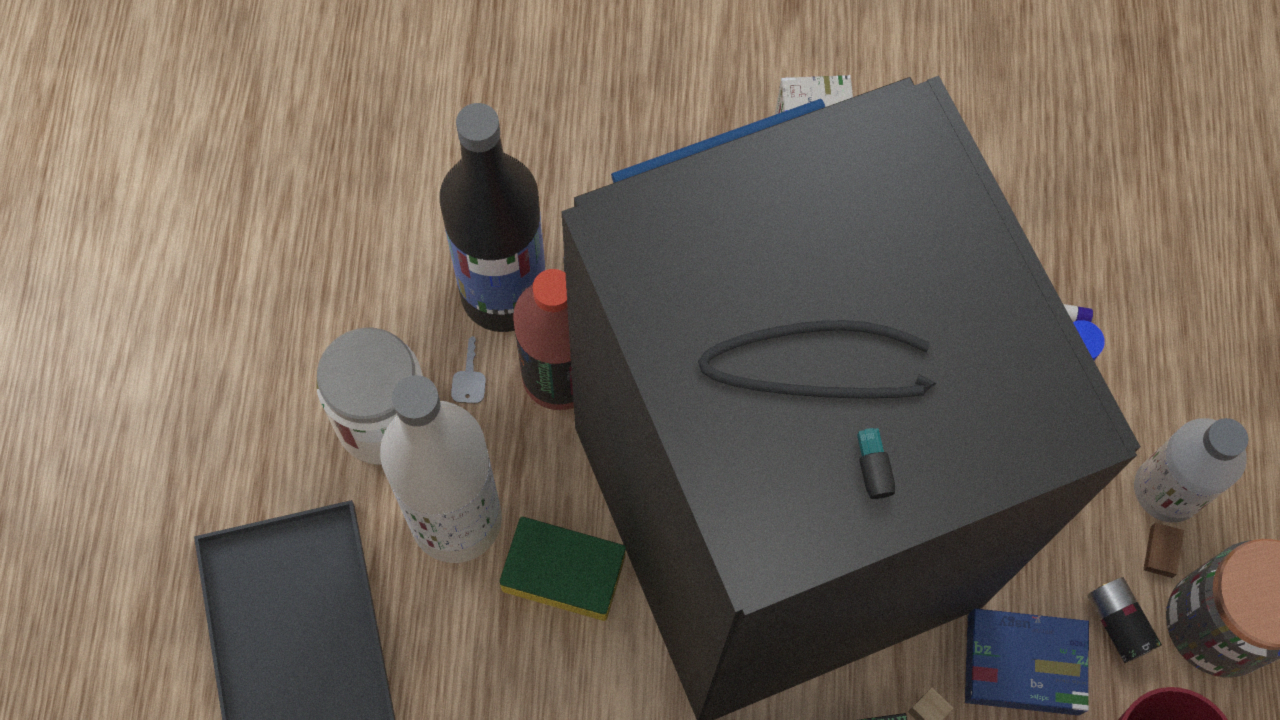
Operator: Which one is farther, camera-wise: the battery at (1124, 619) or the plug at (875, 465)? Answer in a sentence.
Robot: My answer is the battery.
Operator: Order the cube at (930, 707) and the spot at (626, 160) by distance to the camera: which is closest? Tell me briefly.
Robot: Should be the cube at (930, 707).
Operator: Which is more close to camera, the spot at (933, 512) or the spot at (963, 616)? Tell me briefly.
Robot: Looks like the spot at (933, 512).
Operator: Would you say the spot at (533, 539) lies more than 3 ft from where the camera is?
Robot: Yes.
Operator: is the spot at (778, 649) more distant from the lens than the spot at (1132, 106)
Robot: No.
